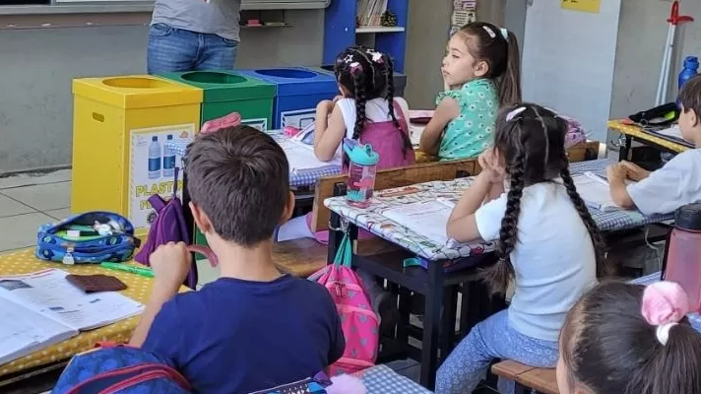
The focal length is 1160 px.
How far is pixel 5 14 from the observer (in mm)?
5374

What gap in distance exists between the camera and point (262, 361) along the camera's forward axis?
1886 millimetres

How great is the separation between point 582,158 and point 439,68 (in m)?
3.48

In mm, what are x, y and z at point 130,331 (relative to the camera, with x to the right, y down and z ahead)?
(-412, 251, 2201)

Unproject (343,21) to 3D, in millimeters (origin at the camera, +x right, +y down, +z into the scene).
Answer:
(-42, -1002, 6585)

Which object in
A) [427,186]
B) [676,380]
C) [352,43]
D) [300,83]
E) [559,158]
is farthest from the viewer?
[352,43]

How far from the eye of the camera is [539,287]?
2804 millimetres

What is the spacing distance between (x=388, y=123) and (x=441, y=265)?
861 mm

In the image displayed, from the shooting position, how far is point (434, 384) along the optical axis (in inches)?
125

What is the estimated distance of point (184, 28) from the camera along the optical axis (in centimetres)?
529

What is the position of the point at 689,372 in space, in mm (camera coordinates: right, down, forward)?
(426, 220, 1461)

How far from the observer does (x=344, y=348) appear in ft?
6.77

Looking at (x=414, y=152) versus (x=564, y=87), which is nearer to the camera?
(x=414, y=152)

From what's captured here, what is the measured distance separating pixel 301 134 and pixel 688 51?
3356 mm

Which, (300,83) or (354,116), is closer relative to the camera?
(354,116)

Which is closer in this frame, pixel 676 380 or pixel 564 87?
pixel 676 380

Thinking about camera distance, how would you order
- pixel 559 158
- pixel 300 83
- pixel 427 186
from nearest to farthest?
pixel 559 158, pixel 427 186, pixel 300 83

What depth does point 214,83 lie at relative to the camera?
5.07 m

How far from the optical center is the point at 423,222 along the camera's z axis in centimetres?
308

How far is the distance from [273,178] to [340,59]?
1.72m

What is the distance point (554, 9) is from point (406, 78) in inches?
44.8

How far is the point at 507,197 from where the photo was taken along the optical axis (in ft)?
9.14

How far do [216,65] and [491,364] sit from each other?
2874mm
